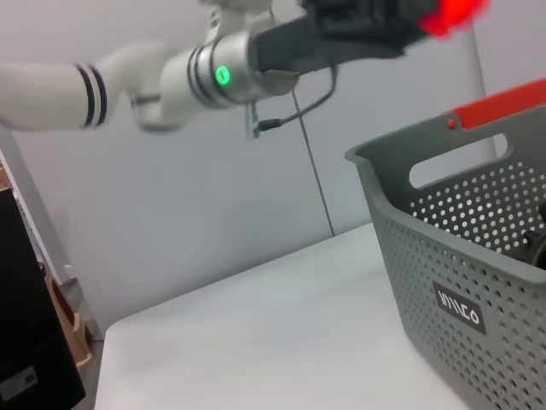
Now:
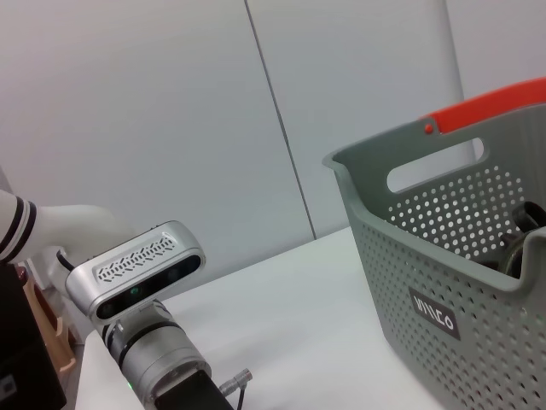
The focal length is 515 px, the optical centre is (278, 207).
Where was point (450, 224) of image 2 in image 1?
[473, 220]
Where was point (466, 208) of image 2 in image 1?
[489, 205]
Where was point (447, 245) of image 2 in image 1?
[469, 242]
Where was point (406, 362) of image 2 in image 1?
[428, 358]
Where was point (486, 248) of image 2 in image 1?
[509, 245]
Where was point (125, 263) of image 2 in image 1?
moved
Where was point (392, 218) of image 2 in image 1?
[414, 213]
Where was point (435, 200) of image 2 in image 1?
[458, 196]
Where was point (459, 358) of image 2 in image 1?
[484, 353]
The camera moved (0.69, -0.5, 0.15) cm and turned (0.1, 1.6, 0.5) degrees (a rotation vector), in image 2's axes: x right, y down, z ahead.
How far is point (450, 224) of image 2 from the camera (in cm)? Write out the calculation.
Match in image 1: (473, 220)
Lens distortion: small
Corrected for the turn = (473, 220) rotated by (-0.1, -1.6, -0.5) degrees = (457, 219)
Shift in x = 457 - 450 = 7 px, too small to triangulate
Depth ≈ 54.5 cm
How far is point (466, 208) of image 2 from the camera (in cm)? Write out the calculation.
Match in image 1: (489, 205)
Lens distortion: small
Corrected for the turn = (489, 205) rotated by (-0.1, -1.6, -0.5) degrees = (472, 204)
Shift in x = 472 - 466 = 6 px, too small to triangulate
Depth ≈ 54.6 cm
